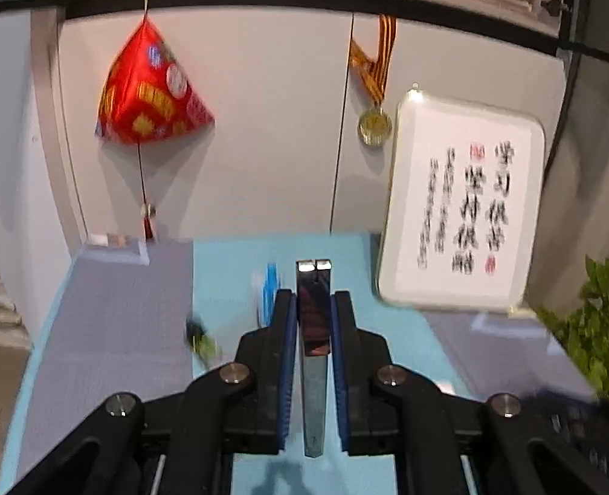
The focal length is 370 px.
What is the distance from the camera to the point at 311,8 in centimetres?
52.9

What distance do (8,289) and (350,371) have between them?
92.5 centimetres

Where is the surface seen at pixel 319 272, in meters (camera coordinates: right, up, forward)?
(0.005, -0.008, 0.117)

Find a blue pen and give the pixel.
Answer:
[271, 291]

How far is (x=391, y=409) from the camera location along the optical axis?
0.254 ft

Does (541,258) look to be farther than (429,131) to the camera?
Yes

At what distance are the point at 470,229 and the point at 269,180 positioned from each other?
1.321 ft

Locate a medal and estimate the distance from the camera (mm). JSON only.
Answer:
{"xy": [374, 126], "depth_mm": 640}

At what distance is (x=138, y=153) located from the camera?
24.12 inches

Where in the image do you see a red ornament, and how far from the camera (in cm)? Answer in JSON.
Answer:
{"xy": [153, 97], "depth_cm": 44.7}

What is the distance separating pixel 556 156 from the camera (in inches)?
31.10

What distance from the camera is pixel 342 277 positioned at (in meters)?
0.46

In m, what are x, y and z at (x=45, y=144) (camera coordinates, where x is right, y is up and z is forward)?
(-0.460, 0.167, 0.518)

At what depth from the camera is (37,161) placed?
1.713ft

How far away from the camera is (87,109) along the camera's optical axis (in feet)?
1.79

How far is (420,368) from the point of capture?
347 millimetres

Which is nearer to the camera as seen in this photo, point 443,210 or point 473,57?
point 443,210

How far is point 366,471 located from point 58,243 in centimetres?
67.3

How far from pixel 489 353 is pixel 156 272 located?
0.40 m

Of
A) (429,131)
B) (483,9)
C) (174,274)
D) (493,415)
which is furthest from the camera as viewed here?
(483,9)
